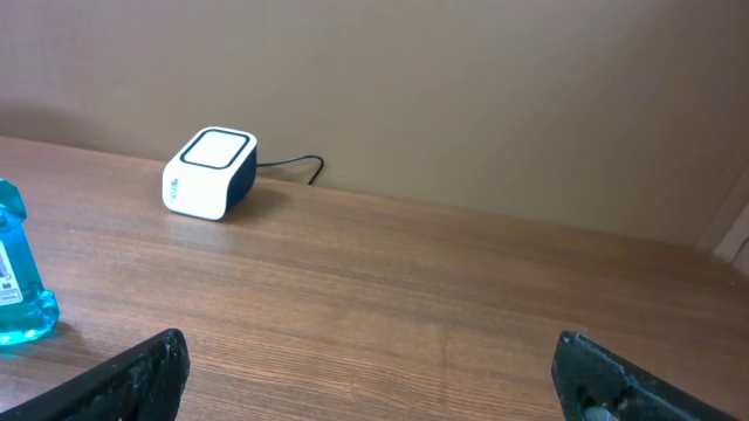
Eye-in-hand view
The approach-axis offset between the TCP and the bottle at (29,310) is 152mm.
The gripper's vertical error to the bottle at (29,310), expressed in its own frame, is 116mm down.
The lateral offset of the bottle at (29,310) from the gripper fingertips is 258mm left.
